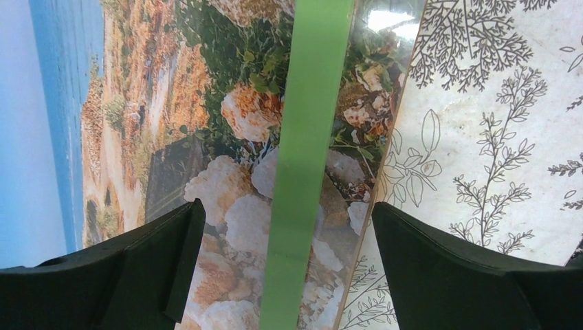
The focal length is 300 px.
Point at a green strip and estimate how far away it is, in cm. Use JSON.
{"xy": [322, 20], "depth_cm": 12.6}
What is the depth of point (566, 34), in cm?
11.9
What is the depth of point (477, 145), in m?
0.139
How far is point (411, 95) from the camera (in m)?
0.139
